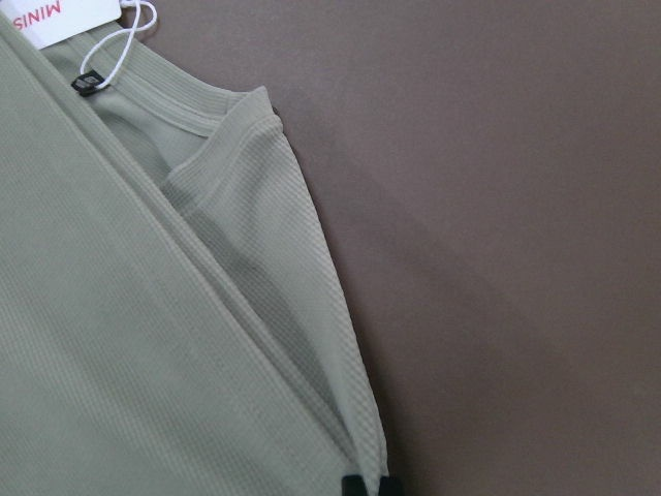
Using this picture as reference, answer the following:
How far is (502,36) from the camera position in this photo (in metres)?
0.216

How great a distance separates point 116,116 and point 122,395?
0.454 ft

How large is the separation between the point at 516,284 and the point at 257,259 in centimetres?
11.0

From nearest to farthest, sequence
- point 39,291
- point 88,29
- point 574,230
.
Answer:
point 574,230 < point 39,291 < point 88,29

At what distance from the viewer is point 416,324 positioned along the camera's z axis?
20.0 cm

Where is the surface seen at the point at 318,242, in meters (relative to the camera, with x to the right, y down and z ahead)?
(-0.005, -0.002, 0.199)

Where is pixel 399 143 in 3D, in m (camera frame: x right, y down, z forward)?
(0.030, -0.046, 0.212)

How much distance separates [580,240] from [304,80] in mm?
142

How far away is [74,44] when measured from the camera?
0.254m

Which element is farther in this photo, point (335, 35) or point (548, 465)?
point (335, 35)

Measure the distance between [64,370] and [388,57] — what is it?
202mm

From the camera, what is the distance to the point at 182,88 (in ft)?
0.785

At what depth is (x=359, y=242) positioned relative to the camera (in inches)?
8.23

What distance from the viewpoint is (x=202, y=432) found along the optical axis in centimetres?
18.4

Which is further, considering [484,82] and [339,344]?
[484,82]

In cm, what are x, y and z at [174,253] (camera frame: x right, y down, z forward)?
(-6.9, 0.3, 20.8)

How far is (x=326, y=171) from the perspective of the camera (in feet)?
0.712

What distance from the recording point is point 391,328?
20.2 cm

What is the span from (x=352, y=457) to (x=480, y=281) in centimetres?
8.7

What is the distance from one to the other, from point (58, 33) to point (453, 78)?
0.210 m

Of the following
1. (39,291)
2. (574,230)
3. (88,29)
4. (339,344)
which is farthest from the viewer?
(88,29)

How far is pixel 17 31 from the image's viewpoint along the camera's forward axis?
0.834 feet

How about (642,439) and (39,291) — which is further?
(39,291)
